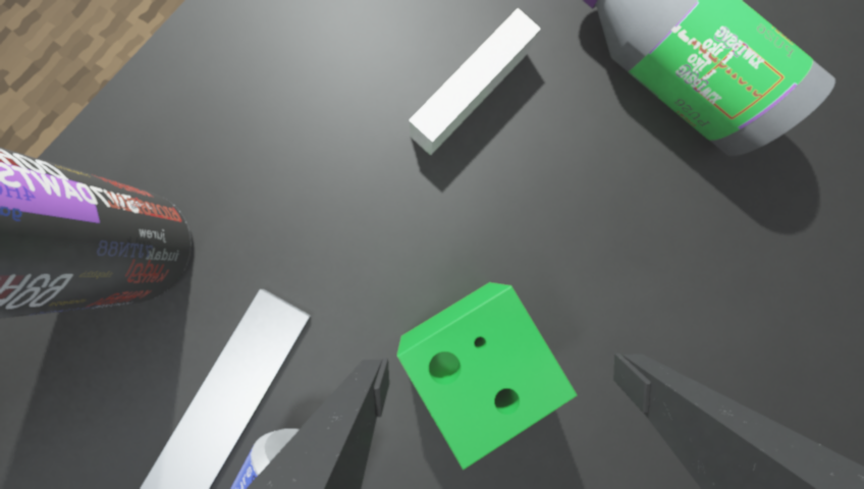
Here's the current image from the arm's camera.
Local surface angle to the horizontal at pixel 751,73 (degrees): 31
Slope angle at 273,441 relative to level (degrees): 90
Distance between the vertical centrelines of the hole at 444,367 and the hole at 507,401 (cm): 3.3
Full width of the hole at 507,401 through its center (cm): 1.2
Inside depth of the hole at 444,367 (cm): 1.0
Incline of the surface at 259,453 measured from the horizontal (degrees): 70
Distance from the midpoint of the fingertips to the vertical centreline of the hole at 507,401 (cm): 2.5
